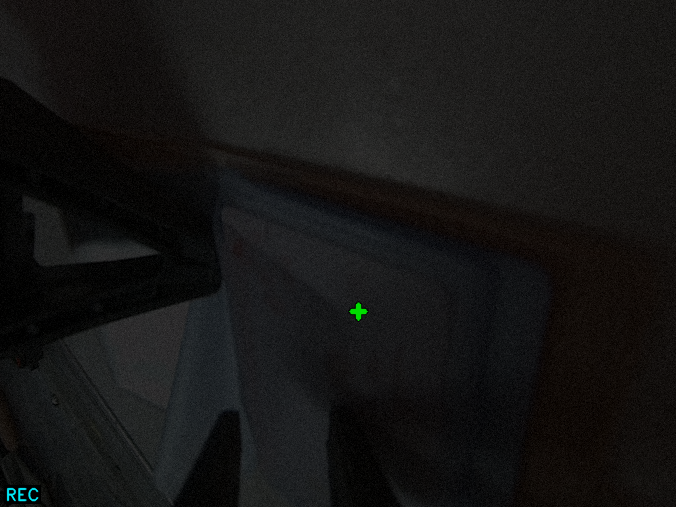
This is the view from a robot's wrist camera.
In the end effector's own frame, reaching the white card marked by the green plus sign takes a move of 1.4 centimeters right, 2.7 centimeters up and 0.7 centimeters forward.
